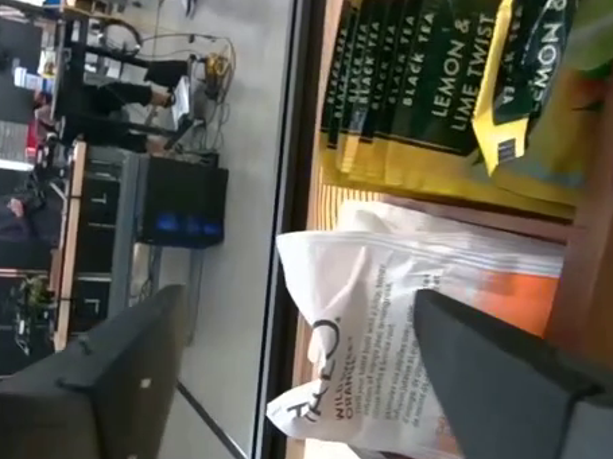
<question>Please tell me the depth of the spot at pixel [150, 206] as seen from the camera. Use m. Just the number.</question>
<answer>2.257</answer>
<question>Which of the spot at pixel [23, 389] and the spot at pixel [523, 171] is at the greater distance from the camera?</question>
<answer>spot at pixel [523, 171]</answer>
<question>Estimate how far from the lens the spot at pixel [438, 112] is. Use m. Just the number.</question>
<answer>0.127</answer>
